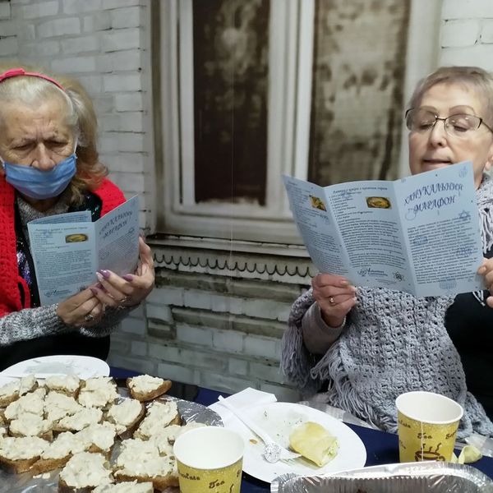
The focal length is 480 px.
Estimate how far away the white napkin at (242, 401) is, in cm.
114.3
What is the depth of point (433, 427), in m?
0.83
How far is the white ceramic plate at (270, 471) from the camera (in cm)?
97.1
